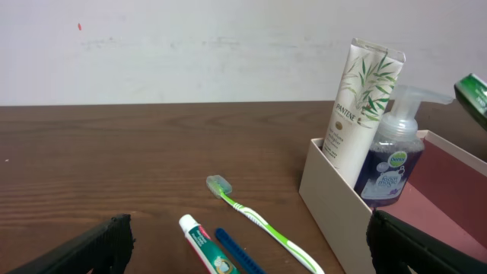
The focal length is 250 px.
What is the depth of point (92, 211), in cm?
30.8
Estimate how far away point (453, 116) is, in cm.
63.4
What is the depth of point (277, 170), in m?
0.40
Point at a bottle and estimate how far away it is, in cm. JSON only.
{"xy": [374, 63], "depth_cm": 22.8}
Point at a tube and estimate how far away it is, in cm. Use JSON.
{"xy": [192, 231], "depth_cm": 26.7}
